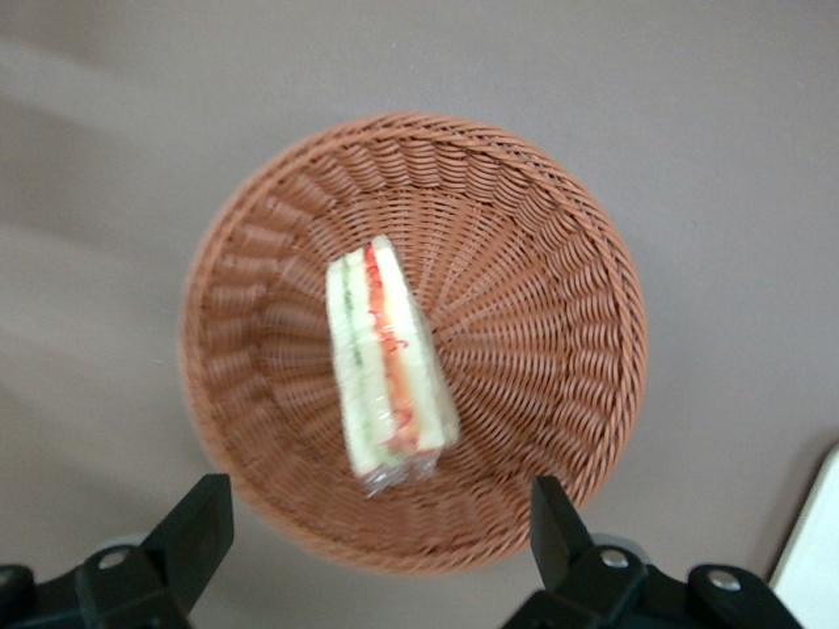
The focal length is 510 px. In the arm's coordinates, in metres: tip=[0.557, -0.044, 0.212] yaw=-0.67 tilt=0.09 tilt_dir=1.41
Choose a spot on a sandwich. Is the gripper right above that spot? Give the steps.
Sandwich: at (387, 361)
Spot straight below the gripper: (405, 409)
Offset right in the picture ~ -0.010 m
Offset up in the picture ~ 0.023 m
Picture right, in the arm's axes = (cos(yaw), sin(yaw)) = (cos(-0.67), sin(-0.67)) = (0.784, -0.621)
Picture up, in the arm's axes = (-sin(yaw), cos(yaw)) = (0.621, 0.784)
Move = offset right * picture right + offset up * picture up = -0.010 * (0.784, -0.621) + 0.023 * (0.621, 0.784) = (0.006, 0.024) m
Goal = tip + move = (0.557, -0.044) + (0.006, 0.024) = (0.563, -0.020) m
Distance to move = sqrt(0.006**2 + 0.024**2) = 0.025 m
Lined up (within 0.02 m)? 0.025 >= 0.02, so no
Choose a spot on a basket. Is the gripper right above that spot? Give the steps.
Basket: at (551, 262)
Spot straight below the gripper: (405, 409)
Offset right in the picture ~ 0.094 m
Offset up in the picture ~ 0.075 m
Picture right, in the arm's axes = (cos(yaw), sin(yaw)) = (cos(-0.67), sin(-0.67)) = (0.784, -0.621)
Picture up, in the arm's axes = (-sin(yaw), cos(yaw)) = (0.621, 0.784)
Move = offset right * picture right + offset up * picture up = 0.094 * (0.784, -0.621) + 0.075 * (0.621, 0.784) = (0.120, 0.000) m
Goal = tip + move = (0.557, -0.044) + (0.120, 0.000) = (0.677, -0.044) m
Distance to move = sqrt(0.120**2 + 0.000**2) = 0.120 m
Lined up (within 0.02 m)? 0.120 >= 0.02, so no
